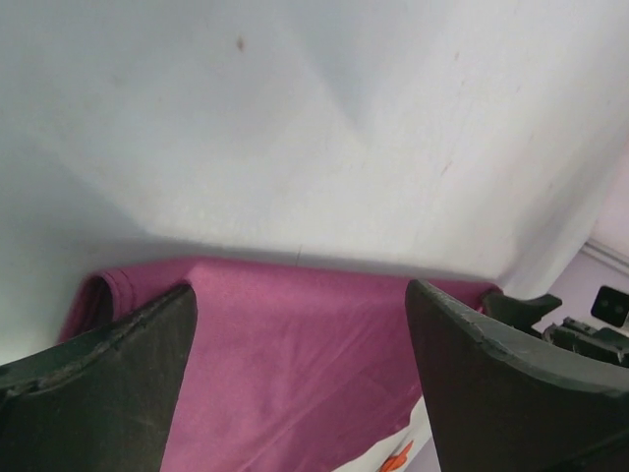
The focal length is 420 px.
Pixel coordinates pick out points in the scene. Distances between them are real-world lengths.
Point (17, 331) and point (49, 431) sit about 0.057 m from each other.
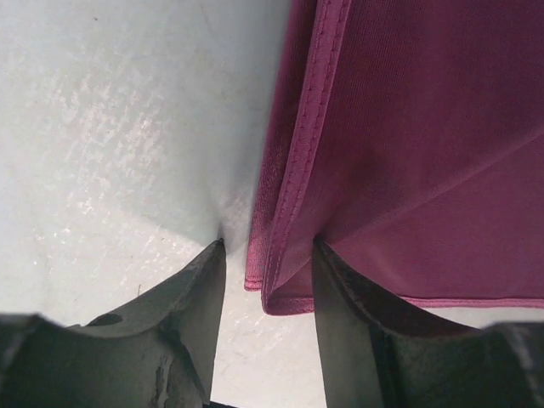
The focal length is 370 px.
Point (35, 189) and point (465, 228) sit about 0.171 m from each other.
